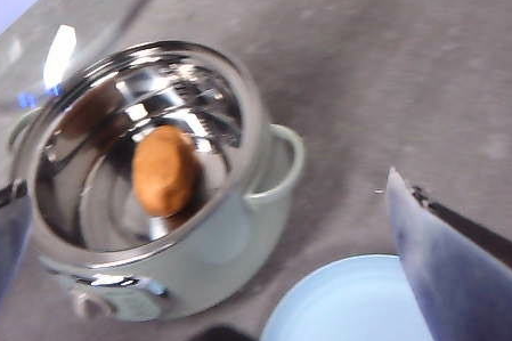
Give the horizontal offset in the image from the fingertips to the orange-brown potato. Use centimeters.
left by 4.1 cm
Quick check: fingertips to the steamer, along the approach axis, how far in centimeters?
about 27.5 cm
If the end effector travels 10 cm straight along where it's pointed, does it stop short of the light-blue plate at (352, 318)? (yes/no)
yes
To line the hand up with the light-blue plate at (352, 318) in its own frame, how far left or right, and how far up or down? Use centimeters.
right by 11.5 cm, down by 25.1 cm
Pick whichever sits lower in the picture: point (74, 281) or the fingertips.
point (74, 281)
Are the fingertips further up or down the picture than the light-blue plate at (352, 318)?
up
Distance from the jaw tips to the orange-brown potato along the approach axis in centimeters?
about 28.5 cm
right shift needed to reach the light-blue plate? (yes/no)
yes
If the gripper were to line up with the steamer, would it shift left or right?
left
